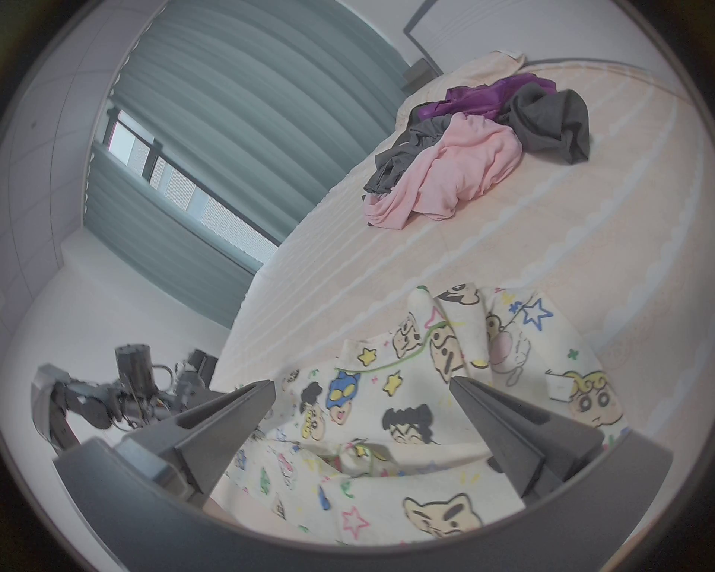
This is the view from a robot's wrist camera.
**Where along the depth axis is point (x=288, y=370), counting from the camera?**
32.8 cm

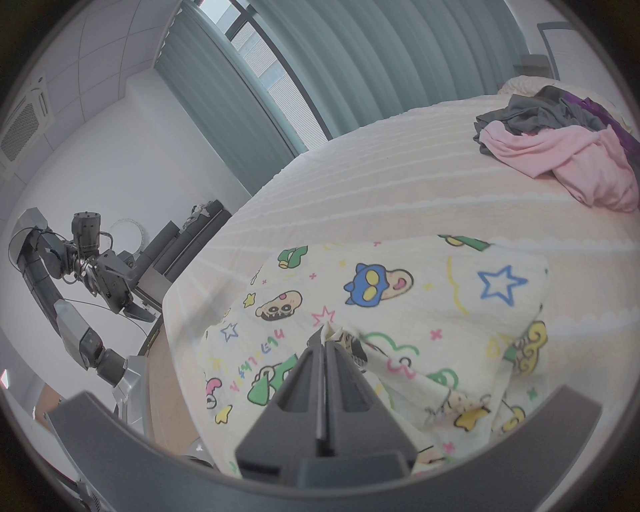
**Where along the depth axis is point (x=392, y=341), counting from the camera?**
10.1 cm

